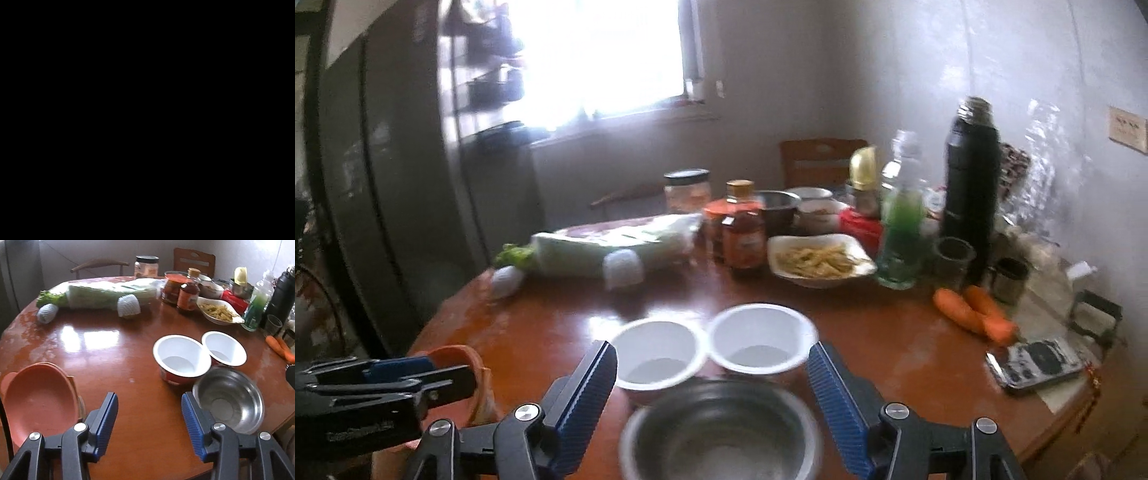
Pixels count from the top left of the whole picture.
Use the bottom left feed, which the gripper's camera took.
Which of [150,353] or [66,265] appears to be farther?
[66,265]

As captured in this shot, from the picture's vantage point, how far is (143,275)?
23.05 inches

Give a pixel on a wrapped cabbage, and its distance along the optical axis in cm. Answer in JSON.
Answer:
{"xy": [105, 295], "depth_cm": 42.3}

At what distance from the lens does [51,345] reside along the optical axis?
0.348m

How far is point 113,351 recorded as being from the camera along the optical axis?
0.355 m

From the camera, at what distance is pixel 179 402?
0.922 ft

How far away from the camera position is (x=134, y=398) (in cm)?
27.8

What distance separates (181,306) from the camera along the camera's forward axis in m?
0.484

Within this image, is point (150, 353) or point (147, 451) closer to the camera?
point (147, 451)

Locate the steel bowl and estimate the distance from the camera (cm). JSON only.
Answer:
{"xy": [228, 401], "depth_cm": 28.3}

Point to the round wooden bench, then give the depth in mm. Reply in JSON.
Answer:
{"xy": [105, 354], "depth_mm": 345}

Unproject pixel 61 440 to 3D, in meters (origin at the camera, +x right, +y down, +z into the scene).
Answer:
(-0.045, 0.043, 0.068)

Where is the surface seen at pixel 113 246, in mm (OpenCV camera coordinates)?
(-303, -966, 1102)

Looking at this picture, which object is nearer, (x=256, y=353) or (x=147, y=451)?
(x=147, y=451)

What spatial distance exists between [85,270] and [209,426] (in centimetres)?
144.0

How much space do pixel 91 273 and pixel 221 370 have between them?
4.388 ft

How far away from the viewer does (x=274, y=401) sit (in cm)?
28.8

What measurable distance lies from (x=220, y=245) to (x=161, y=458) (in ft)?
5.078

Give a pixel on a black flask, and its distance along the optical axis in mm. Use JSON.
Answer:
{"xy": [283, 295], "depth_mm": 384}

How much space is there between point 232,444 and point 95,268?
4.780 ft

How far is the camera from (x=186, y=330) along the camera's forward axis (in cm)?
44.0
